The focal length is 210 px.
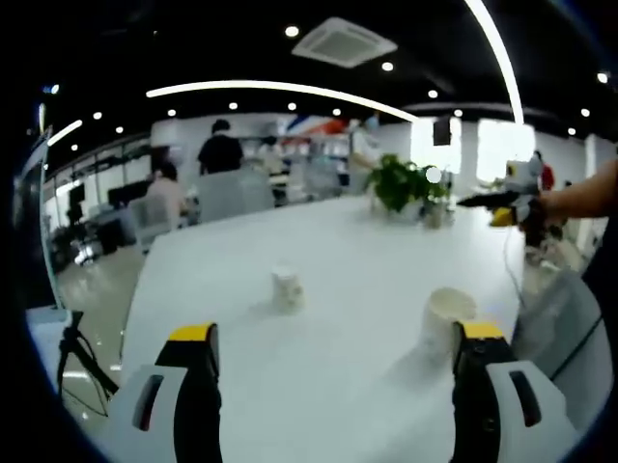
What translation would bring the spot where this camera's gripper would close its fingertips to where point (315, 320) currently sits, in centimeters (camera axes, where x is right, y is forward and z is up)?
(-2.3, 22.2, -9.8)

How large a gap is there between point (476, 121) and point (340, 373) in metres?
6.003

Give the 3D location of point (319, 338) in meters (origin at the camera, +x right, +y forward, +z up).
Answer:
(-0.017, 0.306, -0.163)

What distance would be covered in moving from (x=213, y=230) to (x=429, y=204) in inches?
38.82

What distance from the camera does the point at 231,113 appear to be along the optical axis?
3.899m

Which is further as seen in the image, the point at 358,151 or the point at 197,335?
the point at 358,151

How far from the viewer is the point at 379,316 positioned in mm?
351

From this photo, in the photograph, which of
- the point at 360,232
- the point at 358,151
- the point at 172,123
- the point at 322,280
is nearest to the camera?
the point at 322,280

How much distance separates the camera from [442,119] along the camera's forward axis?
1.723 m

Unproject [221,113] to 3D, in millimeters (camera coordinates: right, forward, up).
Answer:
(-2581, 3764, 2971)

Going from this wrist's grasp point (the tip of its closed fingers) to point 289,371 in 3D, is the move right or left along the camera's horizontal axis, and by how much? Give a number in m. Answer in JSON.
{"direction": "left", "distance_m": 0.054}

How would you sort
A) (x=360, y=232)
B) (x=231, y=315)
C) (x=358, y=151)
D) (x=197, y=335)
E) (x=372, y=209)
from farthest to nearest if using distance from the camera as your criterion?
(x=358, y=151), (x=372, y=209), (x=360, y=232), (x=231, y=315), (x=197, y=335)

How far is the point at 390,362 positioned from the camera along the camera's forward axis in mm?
253

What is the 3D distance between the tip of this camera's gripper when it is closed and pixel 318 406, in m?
0.171

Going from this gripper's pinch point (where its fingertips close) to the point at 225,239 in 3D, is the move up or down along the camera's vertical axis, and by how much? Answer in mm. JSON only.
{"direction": "up", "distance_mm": 42}

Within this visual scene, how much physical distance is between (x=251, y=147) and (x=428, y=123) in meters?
4.946

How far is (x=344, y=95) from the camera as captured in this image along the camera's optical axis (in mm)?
3559

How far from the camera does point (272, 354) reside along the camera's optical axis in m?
0.269

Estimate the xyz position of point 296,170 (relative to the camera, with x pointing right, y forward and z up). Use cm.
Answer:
(-44.6, 269.7, 92.1)

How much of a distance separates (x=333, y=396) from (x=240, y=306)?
25.9cm

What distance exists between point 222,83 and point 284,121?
254.3 cm

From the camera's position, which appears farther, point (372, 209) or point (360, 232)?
point (372, 209)

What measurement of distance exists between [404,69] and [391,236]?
3829 mm

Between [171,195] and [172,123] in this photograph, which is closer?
[171,195]

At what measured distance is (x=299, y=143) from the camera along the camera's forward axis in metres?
5.108

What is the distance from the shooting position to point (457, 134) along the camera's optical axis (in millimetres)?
4272

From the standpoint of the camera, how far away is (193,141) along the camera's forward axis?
3.622 meters
